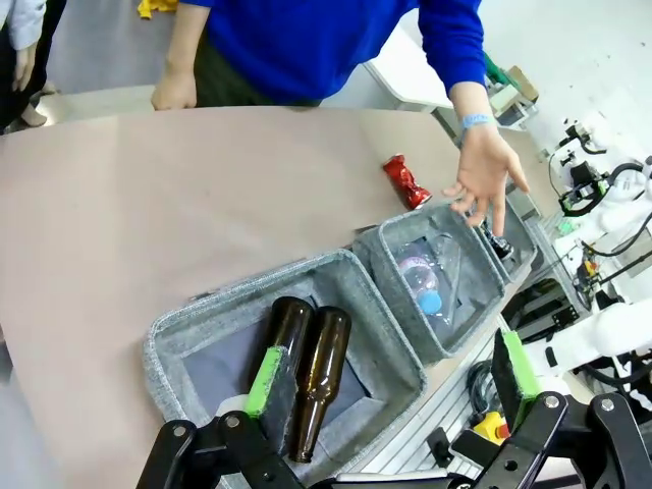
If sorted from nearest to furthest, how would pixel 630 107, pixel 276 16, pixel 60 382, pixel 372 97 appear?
1. pixel 60 382
2. pixel 276 16
3. pixel 372 97
4. pixel 630 107

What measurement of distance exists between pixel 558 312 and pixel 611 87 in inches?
88.64

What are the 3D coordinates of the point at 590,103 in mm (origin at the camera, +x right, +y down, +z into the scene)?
(2440, -1355, 2605)

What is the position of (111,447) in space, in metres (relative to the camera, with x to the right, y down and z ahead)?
(-0.215, 0.198, 0.289)

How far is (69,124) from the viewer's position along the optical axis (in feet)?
1.370

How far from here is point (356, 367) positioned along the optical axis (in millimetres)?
494

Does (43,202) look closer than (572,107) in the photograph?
Yes

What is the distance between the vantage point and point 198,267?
17.50 inches

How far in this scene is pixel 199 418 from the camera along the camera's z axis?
1.133ft

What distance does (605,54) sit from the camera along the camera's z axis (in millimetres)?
2329

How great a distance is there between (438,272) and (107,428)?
62.5 centimetres

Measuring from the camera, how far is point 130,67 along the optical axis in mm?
1658

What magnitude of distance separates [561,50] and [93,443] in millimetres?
3984

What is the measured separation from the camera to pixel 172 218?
455 mm

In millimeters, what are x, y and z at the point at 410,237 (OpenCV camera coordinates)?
(161, -23, 699)

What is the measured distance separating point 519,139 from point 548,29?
152.7 cm

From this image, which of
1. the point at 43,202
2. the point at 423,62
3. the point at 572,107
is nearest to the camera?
the point at 43,202

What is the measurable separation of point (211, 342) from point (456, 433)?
0.629 m

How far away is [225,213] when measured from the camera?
50.6 centimetres

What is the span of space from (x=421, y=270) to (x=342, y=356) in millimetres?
305

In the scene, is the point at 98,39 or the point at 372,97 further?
the point at 98,39

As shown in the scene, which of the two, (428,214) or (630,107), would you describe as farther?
(630,107)

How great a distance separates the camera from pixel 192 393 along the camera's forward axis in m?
0.356
